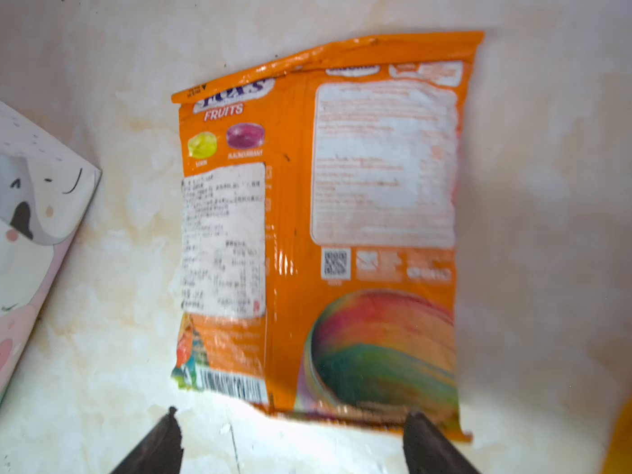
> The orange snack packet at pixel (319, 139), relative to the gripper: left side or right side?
right
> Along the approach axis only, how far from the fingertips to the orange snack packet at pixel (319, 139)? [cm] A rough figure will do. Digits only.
6
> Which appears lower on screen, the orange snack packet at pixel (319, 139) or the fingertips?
the fingertips
